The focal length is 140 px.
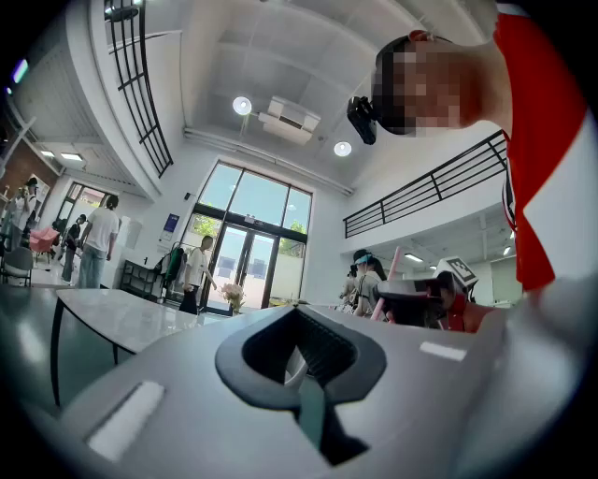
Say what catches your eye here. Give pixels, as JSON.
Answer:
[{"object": "straw", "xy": [396, 258]}]

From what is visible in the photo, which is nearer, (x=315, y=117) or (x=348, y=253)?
(x=315, y=117)

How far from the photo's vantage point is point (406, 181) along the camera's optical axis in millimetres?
3084

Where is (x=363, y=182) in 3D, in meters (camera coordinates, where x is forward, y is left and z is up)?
(4.665, -2.414, 1.976)

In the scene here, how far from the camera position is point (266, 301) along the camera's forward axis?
363.3 cm

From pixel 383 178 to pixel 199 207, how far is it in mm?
5550

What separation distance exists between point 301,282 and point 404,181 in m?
4.119

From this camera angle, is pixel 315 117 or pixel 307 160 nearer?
pixel 315 117

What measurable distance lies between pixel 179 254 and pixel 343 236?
4.971 m

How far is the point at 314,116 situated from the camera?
3137 mm

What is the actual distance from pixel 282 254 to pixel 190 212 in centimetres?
284.4

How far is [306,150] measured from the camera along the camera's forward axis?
4756 mm

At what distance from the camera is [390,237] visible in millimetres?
3284

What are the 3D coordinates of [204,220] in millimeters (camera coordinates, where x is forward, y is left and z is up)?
(3463, 2566, 466)

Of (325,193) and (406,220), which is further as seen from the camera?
(325,193)

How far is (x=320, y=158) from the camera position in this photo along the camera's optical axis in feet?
16.513

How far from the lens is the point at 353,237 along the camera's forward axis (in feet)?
14.693

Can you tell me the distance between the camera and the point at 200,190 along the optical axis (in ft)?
11.239
